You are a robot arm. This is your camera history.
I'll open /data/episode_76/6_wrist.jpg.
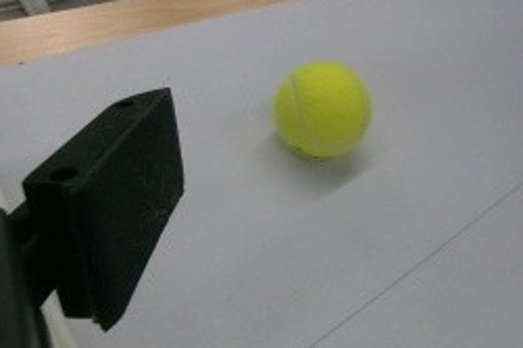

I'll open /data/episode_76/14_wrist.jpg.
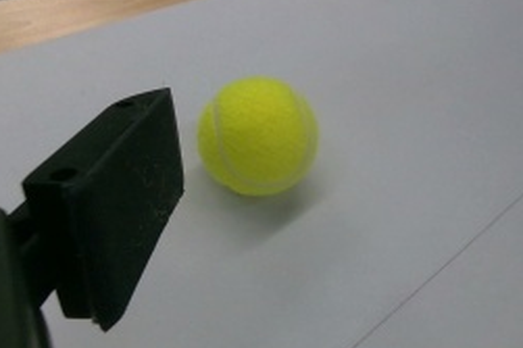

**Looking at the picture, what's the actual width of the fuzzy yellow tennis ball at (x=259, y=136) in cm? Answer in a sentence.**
The fuzzy yellow tennis ball at (x=259, y=136) measures 6.3 centimeters across.

